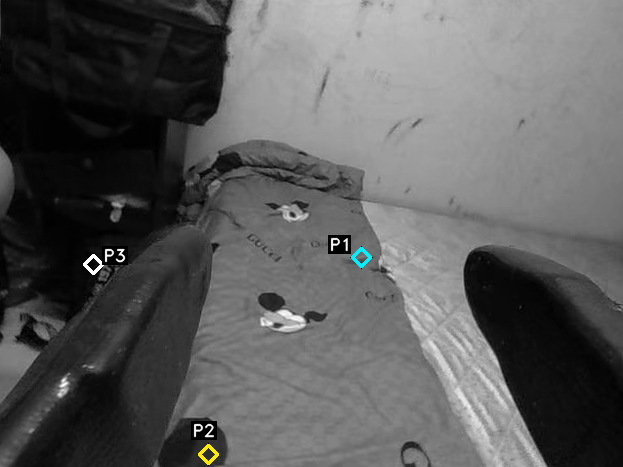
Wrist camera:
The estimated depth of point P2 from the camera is 514 mm.
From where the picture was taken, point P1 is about 1041 mm away.
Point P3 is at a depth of 1023 mm.
